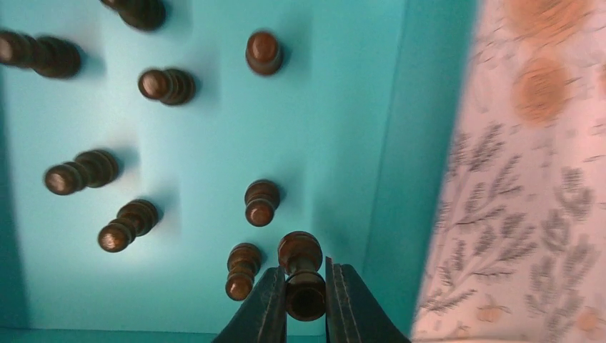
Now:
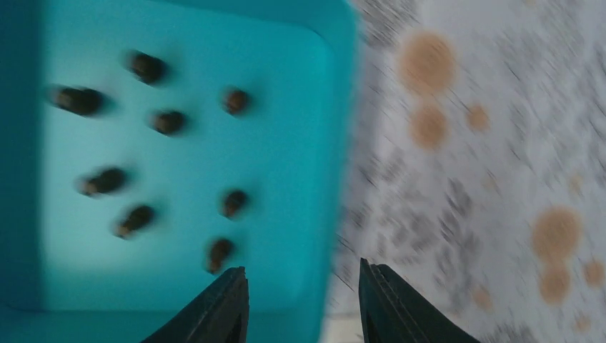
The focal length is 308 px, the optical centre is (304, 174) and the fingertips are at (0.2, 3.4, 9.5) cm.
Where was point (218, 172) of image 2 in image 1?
[241, 156]
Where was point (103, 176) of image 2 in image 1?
[85, 164]
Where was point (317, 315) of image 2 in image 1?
out of view
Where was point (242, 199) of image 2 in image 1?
[276, 196]
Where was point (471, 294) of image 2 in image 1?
[575, 318]
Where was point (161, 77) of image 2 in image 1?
[155, 17]
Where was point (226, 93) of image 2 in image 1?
[248, 38]
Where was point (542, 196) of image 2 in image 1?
out of view
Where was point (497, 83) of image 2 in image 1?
out of view
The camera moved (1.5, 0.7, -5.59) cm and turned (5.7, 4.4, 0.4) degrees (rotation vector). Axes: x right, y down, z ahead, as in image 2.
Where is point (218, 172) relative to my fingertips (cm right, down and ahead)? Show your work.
Same point in image 1: (241, 156)
Lens distortion: small
Corrected for the turn = (241, 156) rotated by (-5.7, -4.4, -0.4) degrees = (216, 187)
Disparity in y = 187 - 172 = 15 px
Pixels from centre = 187 - 174 = 13 px
Depth = (focal length · move down - pixels from centre · move ahead) / disparity = (308 · 0.7 - 13 · (-5.59)) / 15 = (215.6 - (-72.67)) / 15 = 288.27 / 15 = 19.2 cm
Right of the camera = (x - centre x) · depth / focal length = (218 - 304) · 19.2 / 308 = -5.4 cm
Down from the camera = (y - centre y) · depth / focal length = (172 - 174) · 19.2 / 308 = -0.1 cm
Offset = (right, down, depth) - fingertips = (-5.4, -0.1, 19.2) - (0.2, 3.4, 9.5) = (-5.6, -3.5, 9.7) cm
Would the fingertips close on that exact spot? no
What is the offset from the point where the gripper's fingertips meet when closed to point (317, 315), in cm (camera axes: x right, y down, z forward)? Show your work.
Same point in image 1: out of view, so can't triangulate
Estimated depth ≈ 17.2 cm
Right of the camera = (x - centre x) · depth / focal length = (317 - 304) · 17.2 / 308 = 0.7 cm
Down from the camera = (y - centre y) · depth / focal length = (315 - 174) · 17.2 / 308 = 7.9 cm
Offset = (right, down, depth) - fingertips = (0.7, 7.9, 17.2) - (0.2, 3.4, 9.5) = (0.5, 4.5, 7.7) cm
Would the fingertips close on that exact spot? no
